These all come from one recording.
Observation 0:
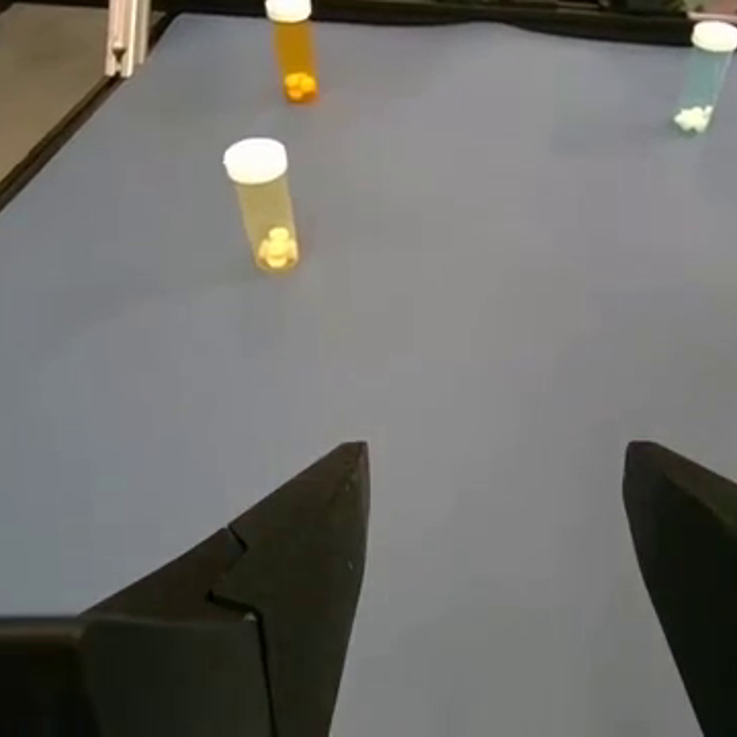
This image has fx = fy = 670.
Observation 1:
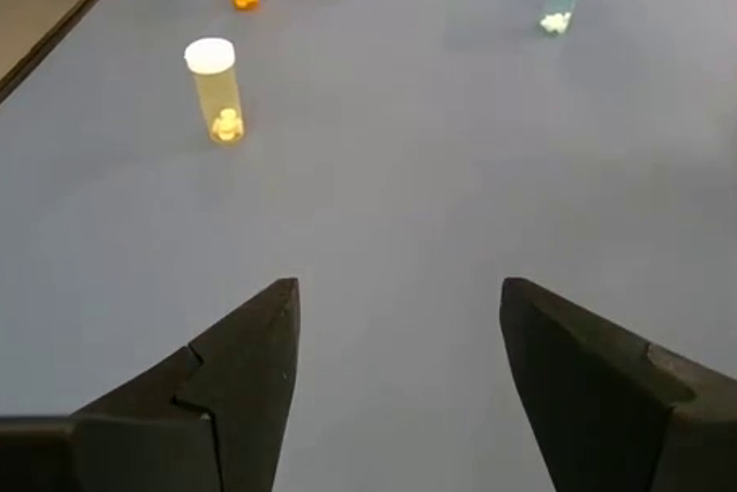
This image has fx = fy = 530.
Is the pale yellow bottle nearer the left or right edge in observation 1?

Left

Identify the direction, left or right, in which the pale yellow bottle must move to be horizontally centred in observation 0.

Right

